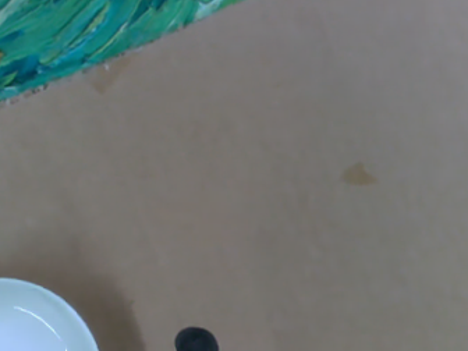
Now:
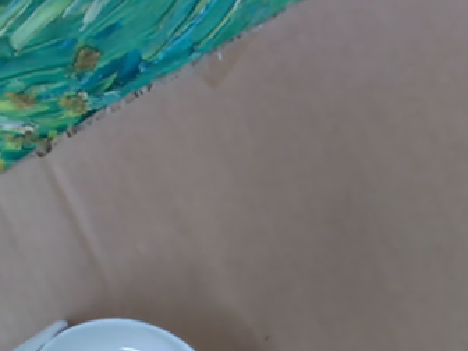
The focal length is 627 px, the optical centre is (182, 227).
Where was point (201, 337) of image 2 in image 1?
[76, 300]
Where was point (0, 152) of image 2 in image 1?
out of view
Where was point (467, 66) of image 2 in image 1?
[291, 95]
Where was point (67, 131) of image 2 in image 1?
out of view
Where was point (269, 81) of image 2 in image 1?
[145, 91]
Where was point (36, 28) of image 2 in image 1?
out of view
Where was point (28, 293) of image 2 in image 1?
out of view
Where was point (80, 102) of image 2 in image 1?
out of view
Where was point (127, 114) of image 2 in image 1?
[24, 107]
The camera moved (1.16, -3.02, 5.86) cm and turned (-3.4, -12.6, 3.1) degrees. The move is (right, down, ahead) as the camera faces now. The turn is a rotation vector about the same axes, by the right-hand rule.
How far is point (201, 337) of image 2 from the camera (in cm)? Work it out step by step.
Match in image 1: (76, 300)
Lens distortion: small
With the camera's turn undone = (76, 300) rotated by (3.4, 12.6, -3.1) degrees = (218, 264)
Parallax in y = 264 - 337 = -73 px
Pixels from centre = 264 - 227 = 37 px
Depth = (focal length * move down - pixels from centre * move ahead) / parallax = (627 * (-3.02) - 37 * 5.86) / (-73) = (-1893.54 - 216.82) / (-73) = -2110.36 / (-73) = 28.9 cm
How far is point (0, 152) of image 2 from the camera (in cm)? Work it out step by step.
Match in image 1: out of view, so can't triangulate
Depth ≈ 30.4 cm
